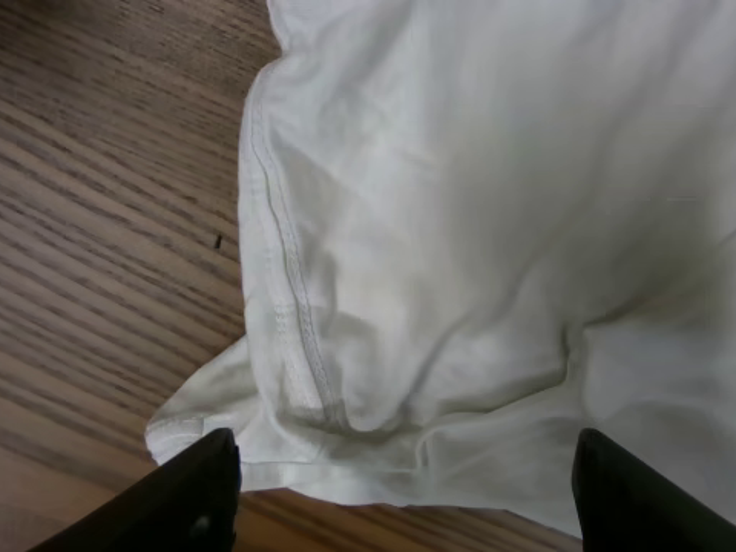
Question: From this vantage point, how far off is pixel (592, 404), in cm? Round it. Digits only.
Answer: 16

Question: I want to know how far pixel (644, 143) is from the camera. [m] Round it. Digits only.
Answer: 0.14

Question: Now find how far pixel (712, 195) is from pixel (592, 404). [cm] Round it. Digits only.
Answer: 7

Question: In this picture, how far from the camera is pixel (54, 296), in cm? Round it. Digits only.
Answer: 17

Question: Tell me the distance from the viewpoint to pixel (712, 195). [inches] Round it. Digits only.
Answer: 5

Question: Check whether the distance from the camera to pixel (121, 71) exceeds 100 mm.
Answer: Yep

